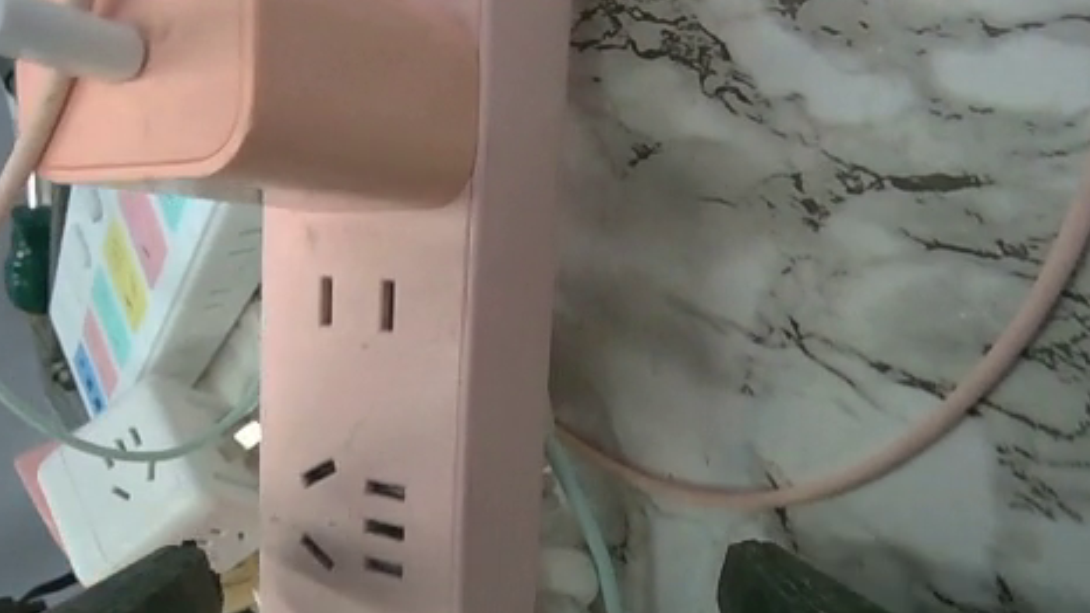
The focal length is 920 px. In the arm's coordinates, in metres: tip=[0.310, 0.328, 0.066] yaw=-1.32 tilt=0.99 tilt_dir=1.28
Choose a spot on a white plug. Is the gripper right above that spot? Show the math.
White plug: pixel (113, 508)
Going straight down, the gripper lands at: (469, 559)
Offset right in the image ≈ -0.185 m
Offset up in the image ≈ -0.066 m (measured in the arm's xy plane; from this camera angle, the point appears above the landing spot)
Image right, in the arm's axes = (cos(yaw), sin(yaw)) = (cos(-1.32), sin(-1.32)) = (0.248, -0.969)
Image up, in the arm's axes = (-sin(yaw), cos(yaw)) = (0.969, 0.248)
Move = offset right · image right + offset up · image up = -0.185 · (0.248, -0.969) + (-0.066) · (0.969, 0.248) = (-0.110, 0.163) m
Target = tip + move = (0.310, 0.328) + (-0.110, 0.163) = (0.200, 0.491) m
Distance to move = √((-0.110)² + 0.163²) = 0.197 m
Lined up (within 0.02 m)? 0.197 ≥ 0.02, so no
